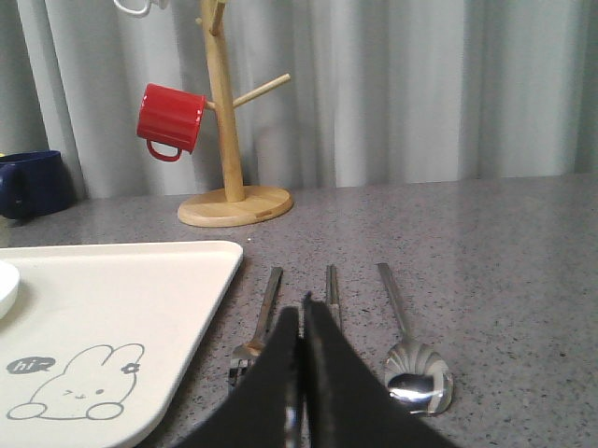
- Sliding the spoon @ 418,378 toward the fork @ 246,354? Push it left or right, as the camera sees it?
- Left.
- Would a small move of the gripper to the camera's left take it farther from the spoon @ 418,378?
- Yes.
